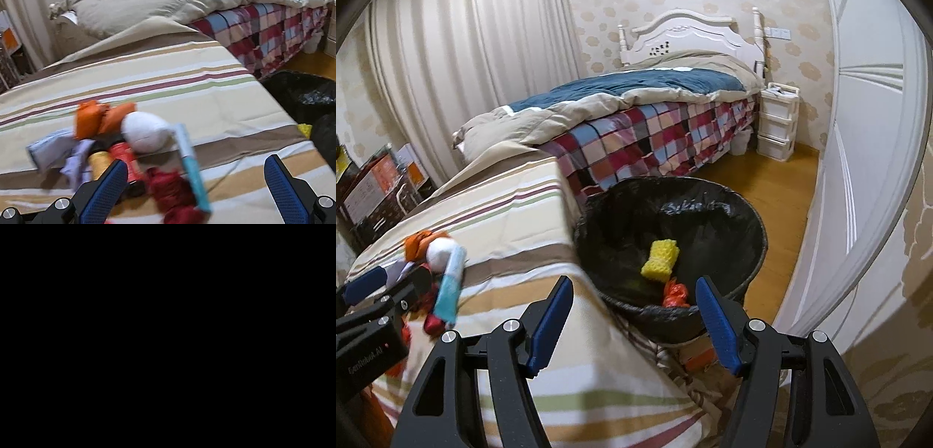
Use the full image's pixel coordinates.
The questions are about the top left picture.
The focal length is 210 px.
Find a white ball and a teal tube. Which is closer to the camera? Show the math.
White ball: at (146, 132), depth ≈ 19.7 cm
Teal tube: at (193, 166), depth ≈ 17.5 cm
Compare the depths: 17.5 < 19.7
Closer to the camera: teal tube
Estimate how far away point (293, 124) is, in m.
0.224
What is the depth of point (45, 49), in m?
1.558
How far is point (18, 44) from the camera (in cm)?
121.7
